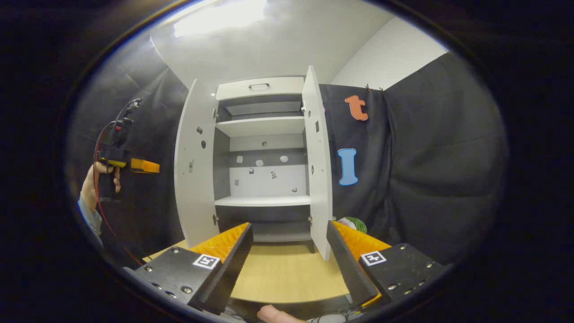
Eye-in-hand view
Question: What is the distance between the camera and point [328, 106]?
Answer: 105.8 cm.

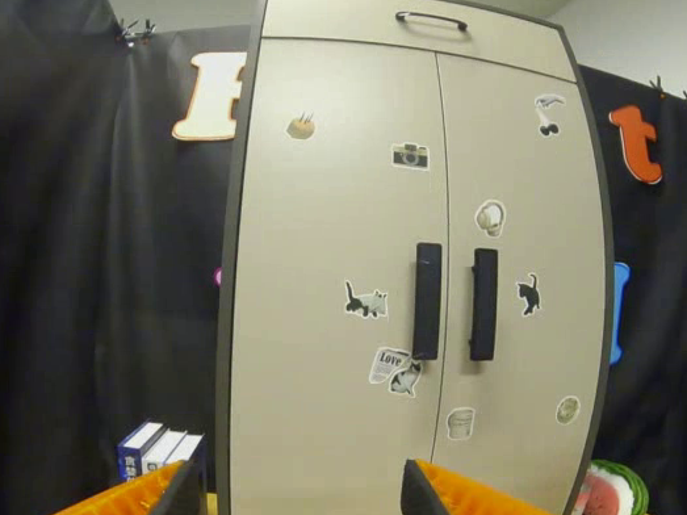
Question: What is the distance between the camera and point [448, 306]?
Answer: 49.6 cm.

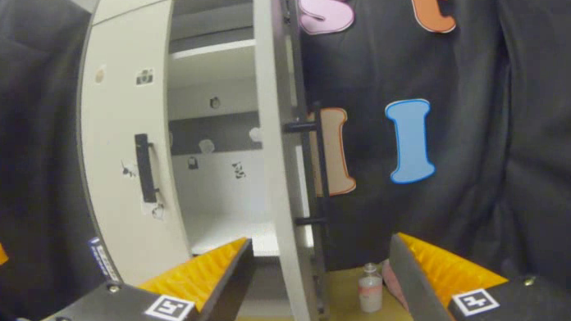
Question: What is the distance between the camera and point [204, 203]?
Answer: 80.9 cm.

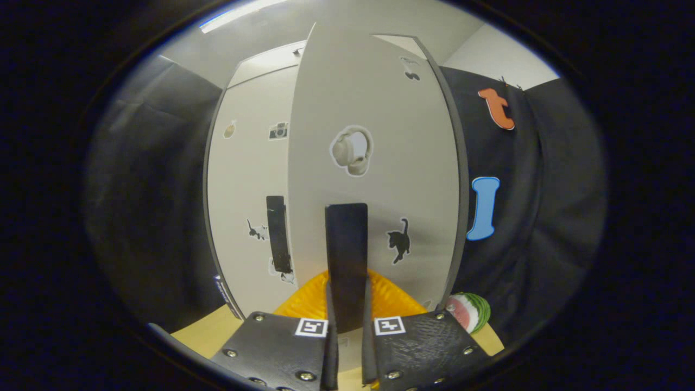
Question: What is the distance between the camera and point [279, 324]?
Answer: 6.1 cm.

